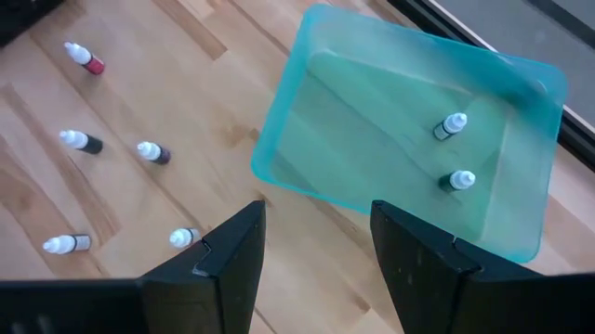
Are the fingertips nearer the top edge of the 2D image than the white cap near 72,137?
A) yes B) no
B
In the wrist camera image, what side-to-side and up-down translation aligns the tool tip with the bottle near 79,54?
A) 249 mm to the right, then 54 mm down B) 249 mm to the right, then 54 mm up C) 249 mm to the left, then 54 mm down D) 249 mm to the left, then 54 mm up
D
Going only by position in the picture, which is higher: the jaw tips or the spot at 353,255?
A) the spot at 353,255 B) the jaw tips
B
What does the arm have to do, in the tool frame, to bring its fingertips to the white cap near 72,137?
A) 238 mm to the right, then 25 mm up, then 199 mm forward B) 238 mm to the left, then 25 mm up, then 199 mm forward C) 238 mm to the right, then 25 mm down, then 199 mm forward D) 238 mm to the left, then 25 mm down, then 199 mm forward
D
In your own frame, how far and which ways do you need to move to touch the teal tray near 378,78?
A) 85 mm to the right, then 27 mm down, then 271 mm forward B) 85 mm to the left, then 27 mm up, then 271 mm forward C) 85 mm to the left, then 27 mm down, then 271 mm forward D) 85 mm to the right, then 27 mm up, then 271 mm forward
D
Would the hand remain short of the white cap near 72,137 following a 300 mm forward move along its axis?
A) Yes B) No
B
